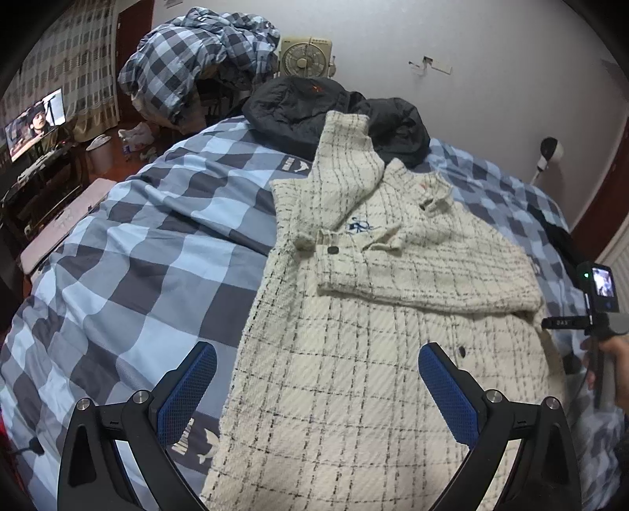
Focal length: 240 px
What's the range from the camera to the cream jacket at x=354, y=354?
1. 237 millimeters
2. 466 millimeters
1
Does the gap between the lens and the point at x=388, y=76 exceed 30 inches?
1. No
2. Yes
2
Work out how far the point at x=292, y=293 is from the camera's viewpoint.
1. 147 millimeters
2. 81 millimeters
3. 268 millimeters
3
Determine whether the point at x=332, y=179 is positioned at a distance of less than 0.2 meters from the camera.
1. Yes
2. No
2
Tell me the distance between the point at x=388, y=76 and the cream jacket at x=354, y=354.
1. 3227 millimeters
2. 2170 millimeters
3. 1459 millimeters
2
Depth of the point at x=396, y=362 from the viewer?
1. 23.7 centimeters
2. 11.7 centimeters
1
